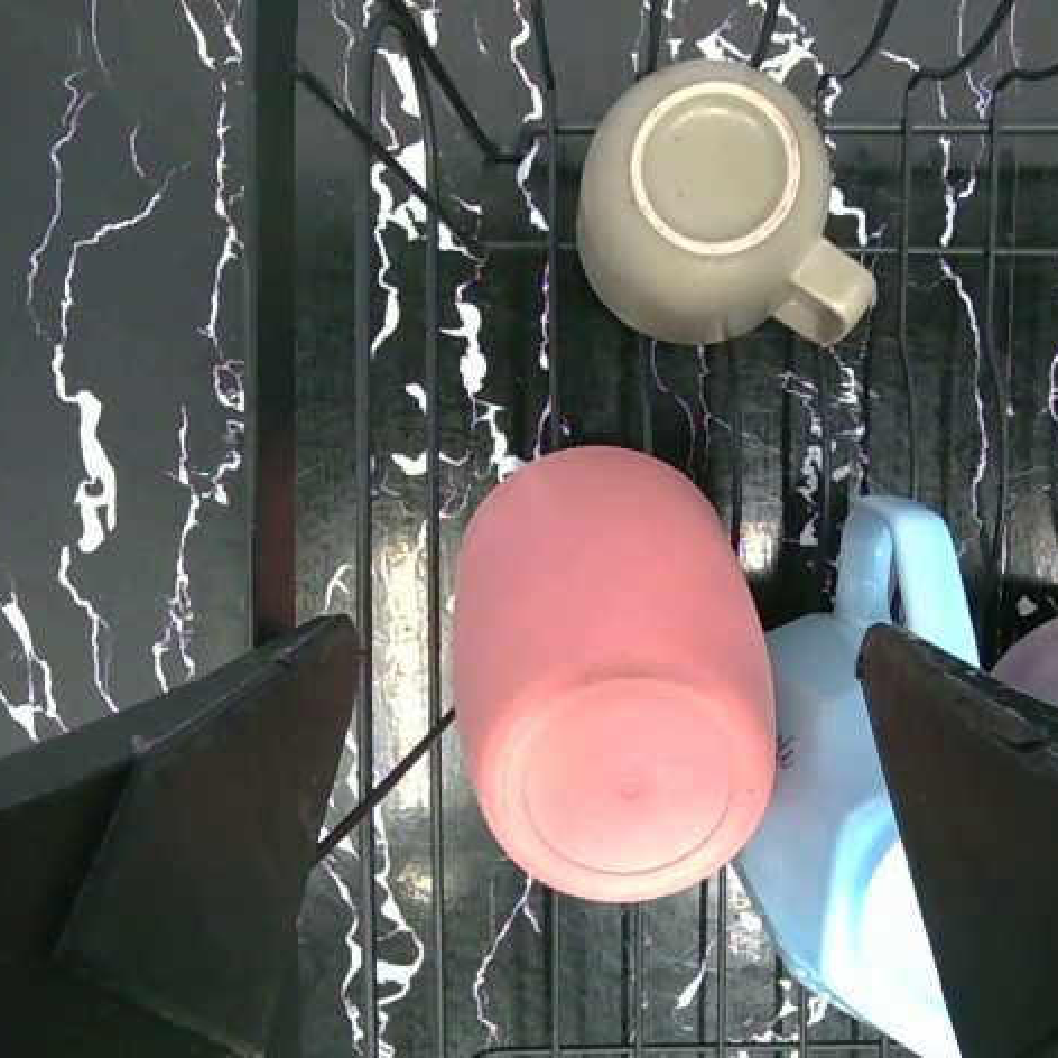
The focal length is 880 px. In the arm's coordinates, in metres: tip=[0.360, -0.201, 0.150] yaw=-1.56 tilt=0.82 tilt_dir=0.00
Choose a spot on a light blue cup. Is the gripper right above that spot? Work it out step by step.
Light blue cup: pixel (843, 859)
Spot straight below the gripper: (612, 641)
Offset right in the image ≈ 0.043 m
Offset up in the image ≈ -0.041 m
Image right, in the arm's axes = (cos(yaw), sin(yaw)) = (cos(-1.56), sin(-1.56)) = (0.011, -1.000)
Image up, in the arm's axes = (-sin(yaw), cos(yaw)) = (1.000, 0.011)
Move = offset right · image right + offset up · image up = 0.043 · (0.011, -1.000) + (-0.041) · (1.000, 0.011) = (-0.041, -0.043) m
Goal = tip + move = (0.360, -0.201) + (-0.041, -0.043) = (0.319, -0.244) m
Length of the move = √((-0.041)² + (-0.043)²) = 0.059 m
Lined up (within 0.02 m)? 0.059 ≥ 0.02, so no
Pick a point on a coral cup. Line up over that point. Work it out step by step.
Coral cup: pixel (610, 711)
Spot straight below the gripper: (612, 641)
Offset right in the image ≈ 0.000 m
Offset up in the image ≈ -0.011 m
Image right, in the arm's axes = (cos(yaw), sin(yaw)) = (cos(-1.56), sin(-1.56)) = (0.011, -1.000)
Image up, in the arm's axes = (-sin(yaw), cos(yaw)) = (1.000, 0.011)
Move = offset right · image right + offset up · image up = 0.000 · (0.011, -1.000) + (-0.011) · (1.000, 0.011) = (-0.011, 0.000) m
Goal = tip + move = (0.360, -0.201) + (-0.011, 0.000) = (0.349, -0.201) m
Length of the move = √((-0.011)² + 0.000²) = 0.011 m
Lined up to begin with (within 0.02 m)? 0.011 < 0.02, so yes
